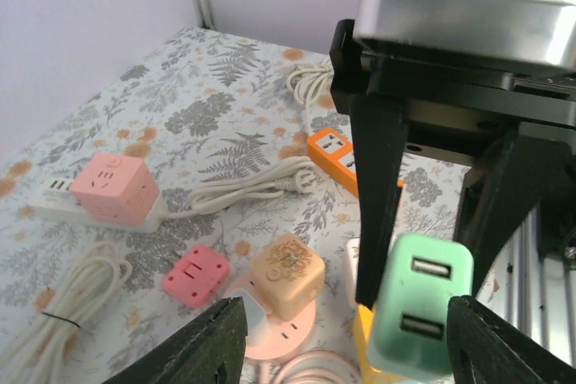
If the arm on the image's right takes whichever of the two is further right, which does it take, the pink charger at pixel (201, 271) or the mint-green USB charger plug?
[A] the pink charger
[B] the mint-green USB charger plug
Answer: B
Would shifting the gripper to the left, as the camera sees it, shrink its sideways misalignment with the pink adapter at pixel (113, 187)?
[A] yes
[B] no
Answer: A
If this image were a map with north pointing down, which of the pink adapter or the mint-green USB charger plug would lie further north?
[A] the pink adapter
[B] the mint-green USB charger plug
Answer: B
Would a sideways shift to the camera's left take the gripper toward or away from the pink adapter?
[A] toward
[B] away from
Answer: A
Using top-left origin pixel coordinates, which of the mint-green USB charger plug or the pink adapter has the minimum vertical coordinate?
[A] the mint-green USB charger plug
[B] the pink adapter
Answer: B
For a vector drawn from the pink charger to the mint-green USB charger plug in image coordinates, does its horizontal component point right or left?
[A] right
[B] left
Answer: A
